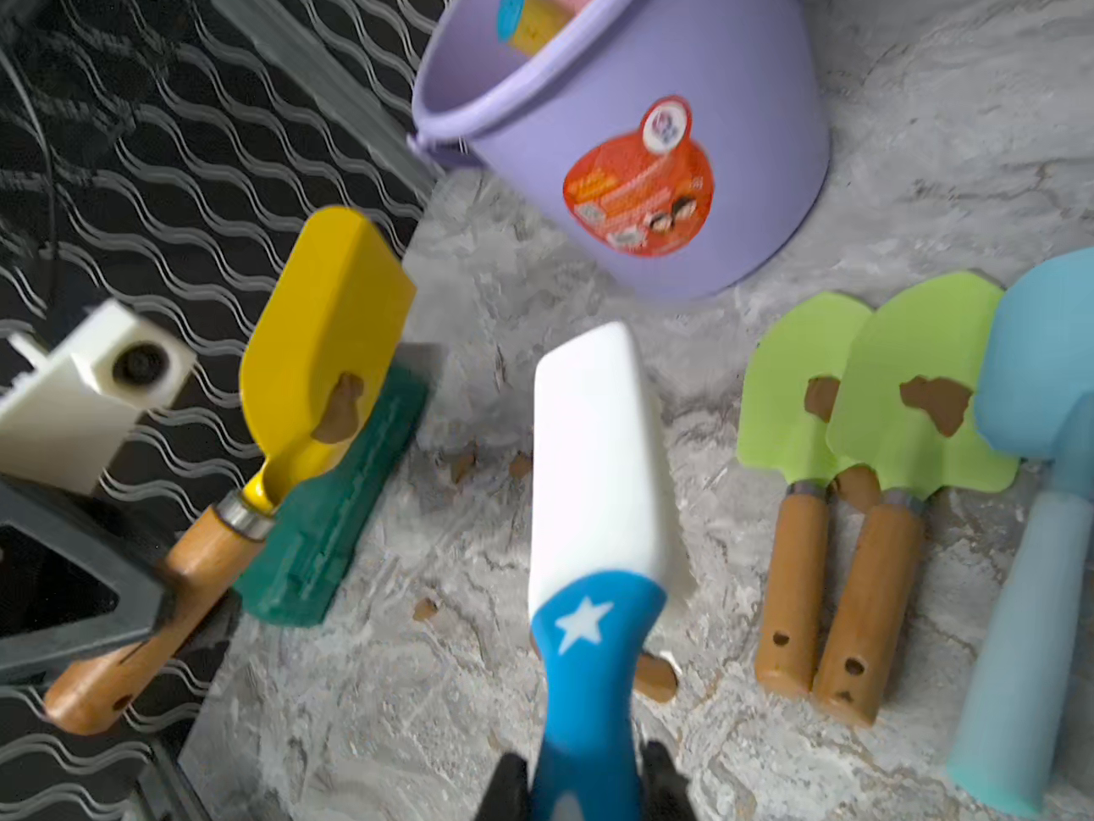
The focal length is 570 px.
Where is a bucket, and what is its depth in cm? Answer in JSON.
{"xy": [655, 129], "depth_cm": 26.5}
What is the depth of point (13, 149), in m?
0.52
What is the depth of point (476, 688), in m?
0.36
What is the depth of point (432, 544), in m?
0.45
